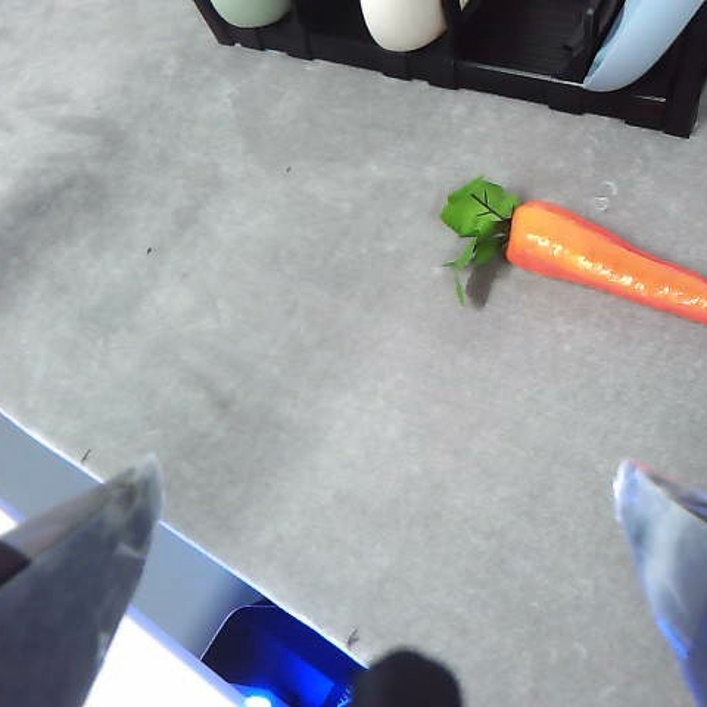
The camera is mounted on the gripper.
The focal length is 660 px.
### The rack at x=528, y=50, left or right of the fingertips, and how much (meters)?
0.095 m to the right.

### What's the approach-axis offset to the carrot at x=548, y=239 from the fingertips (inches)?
10.1 in.

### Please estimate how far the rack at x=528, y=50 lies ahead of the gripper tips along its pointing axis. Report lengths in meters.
0.401 m.

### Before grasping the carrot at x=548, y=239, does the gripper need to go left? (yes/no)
No.

